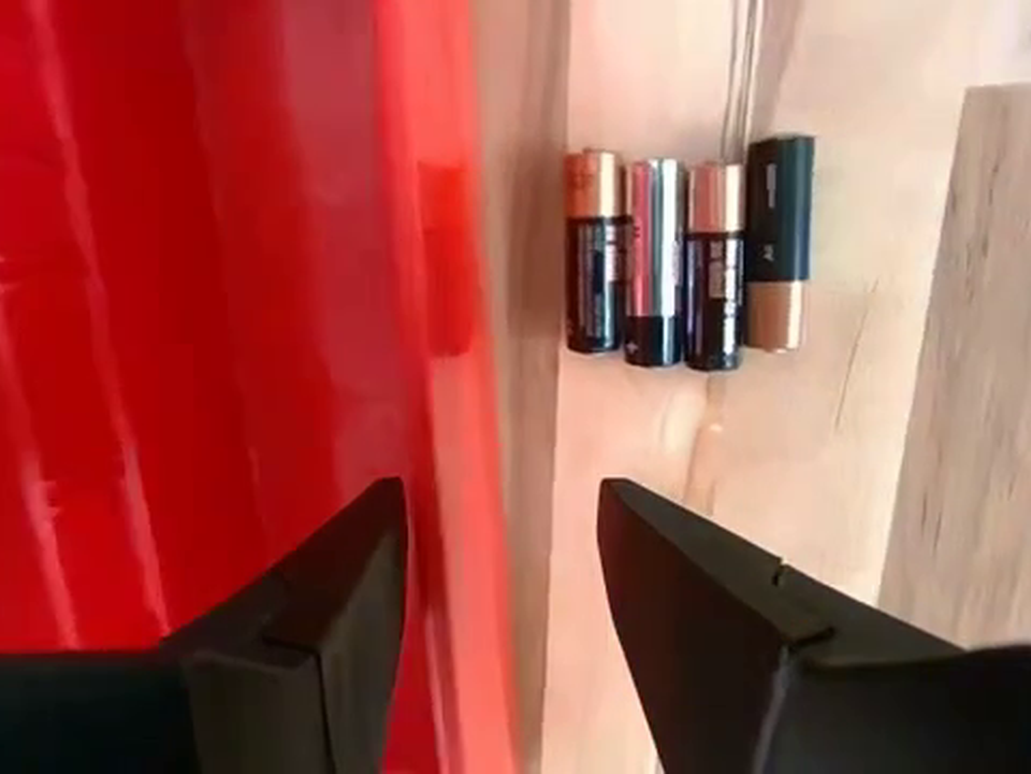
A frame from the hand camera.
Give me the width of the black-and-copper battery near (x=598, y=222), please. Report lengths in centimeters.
about 1.4 centimeters
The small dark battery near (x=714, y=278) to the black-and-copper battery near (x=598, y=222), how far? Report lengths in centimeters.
about 3.1 centimeters
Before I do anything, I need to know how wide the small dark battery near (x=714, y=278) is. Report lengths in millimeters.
about 13 millimeters
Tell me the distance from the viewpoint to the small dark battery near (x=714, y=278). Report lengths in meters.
about 0.171 meters
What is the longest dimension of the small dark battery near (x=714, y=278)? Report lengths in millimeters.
about 50 millimeters
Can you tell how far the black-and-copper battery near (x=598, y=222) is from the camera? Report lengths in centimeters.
about 17.3 centimeters
